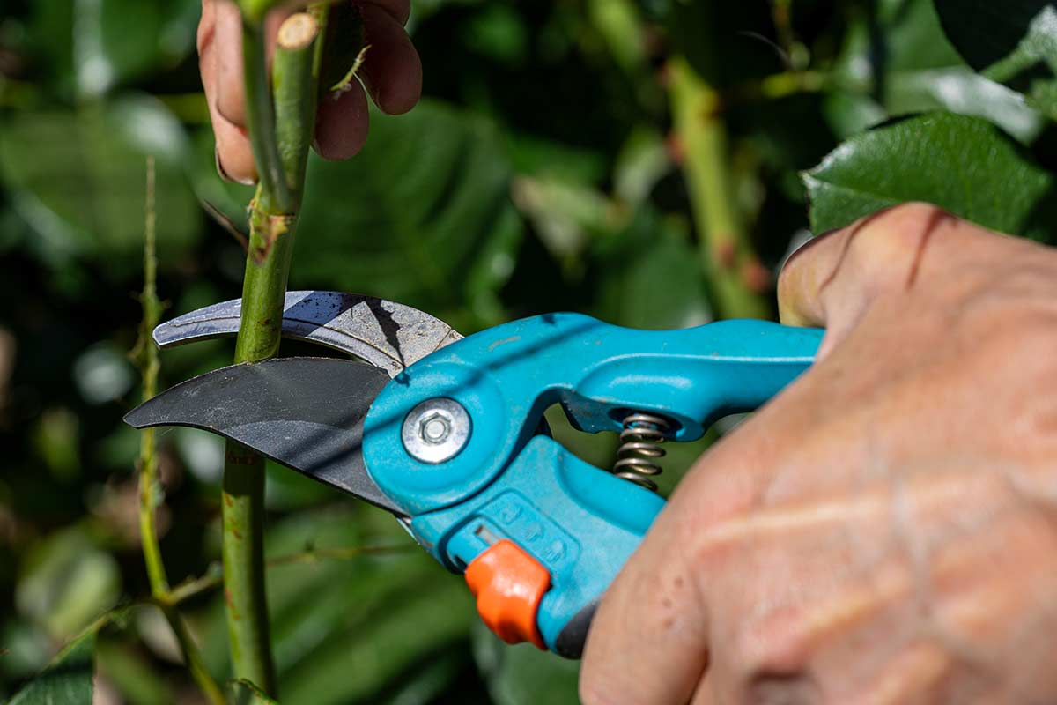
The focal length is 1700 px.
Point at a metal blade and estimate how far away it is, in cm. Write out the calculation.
Position in the image: (328, 327)
Opposite edges: (158, 327), (460, 335)
Span in the image = √((460 − 158)² + (335 − 327)²) = 302 px
Real span ≈ 6.8 cm
Distance from the camera = focal length × real span ÷ span in the image = 1700 × 6.8 ÷ 302 = 38.3 cm
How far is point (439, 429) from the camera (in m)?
0.361
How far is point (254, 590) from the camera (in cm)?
38.1
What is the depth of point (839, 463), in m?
0.285
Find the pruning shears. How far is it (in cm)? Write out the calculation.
Position in the image: (484, 434)
Opposite edges: (130, 413), (770, 397)
Span in the image = √((770 − 130)² + (413 − 397)²) = 640 px
Real span ≈ 13.5 cm
Distance from the camera = focal length × real span ÷ span in the image = 1700 × 13.5 ÷ 640 = 35.9 cm
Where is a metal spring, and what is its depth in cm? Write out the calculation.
Position in the image: (641, 448)
Opposite edges: (634, 482), (648, 413)
Span in the image = √((648 − 634)² + (482 − 413)²) = 70 px
Real span ≈ 1.5 cm
Distance from the camera = focal length × real span ÷ span in the image = 1700 × 1.5 ÷ 70 = 36.4 cm
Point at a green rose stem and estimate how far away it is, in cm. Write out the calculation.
Position in the image: (264, 306)
Opposite edges: (238, 676), (285, 20)
Span in the image = √((285 − 238)² + (676 − 20)²) = 658 px
Real span ≈ 12.9 cm
Distance from the camera = focal length × real span ÷ span in the image = 1700 × 12.9 ÷ 658 = 33.3 cm
